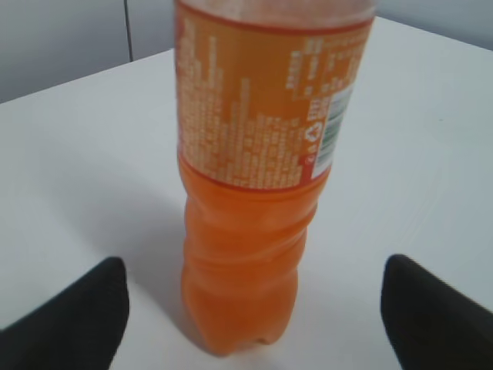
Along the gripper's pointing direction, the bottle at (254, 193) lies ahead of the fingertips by 1 centimetre.
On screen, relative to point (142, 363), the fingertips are higher.
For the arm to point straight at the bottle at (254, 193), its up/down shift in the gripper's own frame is 23 mm up.
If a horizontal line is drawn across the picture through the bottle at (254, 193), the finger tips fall below it.
